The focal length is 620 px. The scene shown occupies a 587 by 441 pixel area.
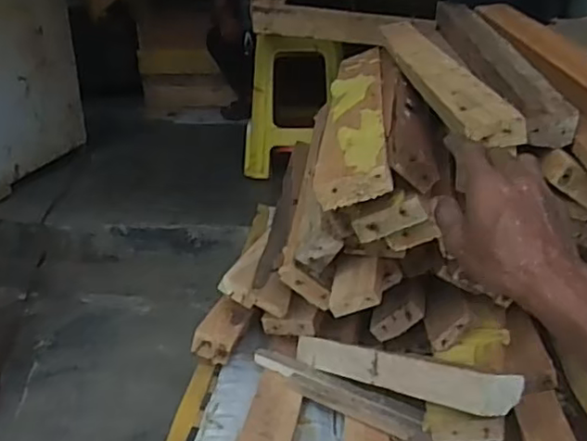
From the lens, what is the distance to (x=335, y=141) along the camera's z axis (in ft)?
2.42

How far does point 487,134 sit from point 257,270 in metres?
0.43

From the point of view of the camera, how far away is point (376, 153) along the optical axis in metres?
0.64

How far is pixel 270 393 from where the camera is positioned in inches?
31.99

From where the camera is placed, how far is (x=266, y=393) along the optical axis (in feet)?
2.67

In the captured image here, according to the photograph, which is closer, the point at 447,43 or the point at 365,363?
the point at 365,363

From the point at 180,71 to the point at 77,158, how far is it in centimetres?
84.5

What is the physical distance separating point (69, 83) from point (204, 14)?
0.82 meters

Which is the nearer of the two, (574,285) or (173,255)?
(574,285)

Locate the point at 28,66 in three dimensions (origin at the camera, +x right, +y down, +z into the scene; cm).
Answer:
(-76.4, -44.8, 186.1)

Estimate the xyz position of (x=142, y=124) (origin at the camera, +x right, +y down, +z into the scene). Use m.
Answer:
(-0.594, -0.381, 2.507)

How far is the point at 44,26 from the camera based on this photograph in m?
1.90

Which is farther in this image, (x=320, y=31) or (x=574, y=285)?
(x=320, y=31)

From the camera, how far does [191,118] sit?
2.83 metres

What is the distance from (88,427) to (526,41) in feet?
3.21

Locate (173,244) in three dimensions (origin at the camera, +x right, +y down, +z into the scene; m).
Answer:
(-0.316, 0.062, 1.685)

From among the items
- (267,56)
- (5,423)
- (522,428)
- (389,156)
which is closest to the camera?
(389,156)

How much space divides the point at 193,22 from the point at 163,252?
54.90 inches

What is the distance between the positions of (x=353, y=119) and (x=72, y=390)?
827 mm

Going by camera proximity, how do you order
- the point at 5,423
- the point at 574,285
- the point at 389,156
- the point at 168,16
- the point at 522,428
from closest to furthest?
1. the point at 574,285
2. the point at 389,156
3. the point at 522,428
4. the point at 5,423
5. the point at 168,16

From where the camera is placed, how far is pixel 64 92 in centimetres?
204.1

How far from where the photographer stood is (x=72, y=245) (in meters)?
1.69

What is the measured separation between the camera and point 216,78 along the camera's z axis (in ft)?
9.05
